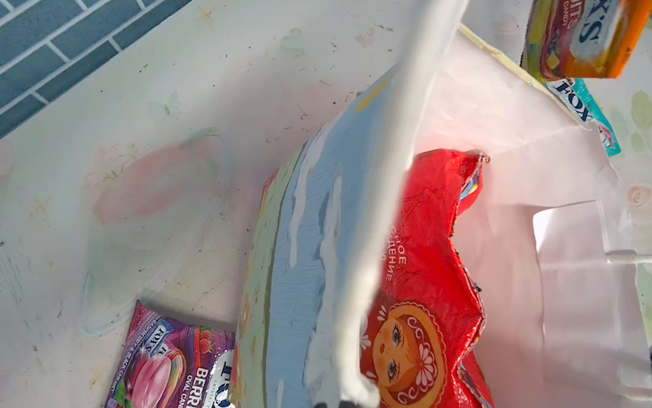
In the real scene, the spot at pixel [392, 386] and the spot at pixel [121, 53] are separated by 539 mm, point to point.
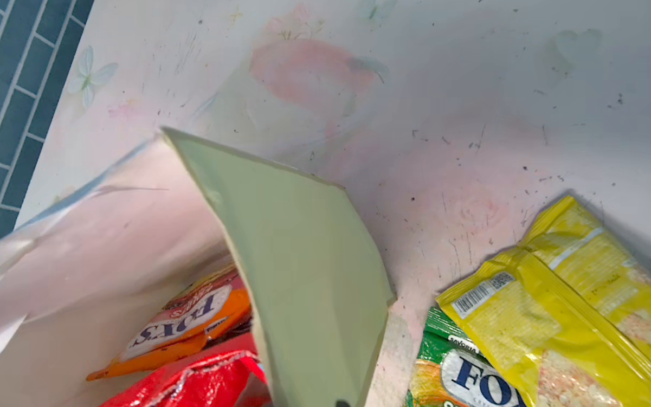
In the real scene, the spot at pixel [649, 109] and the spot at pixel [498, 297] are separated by 187 mm, point to point.
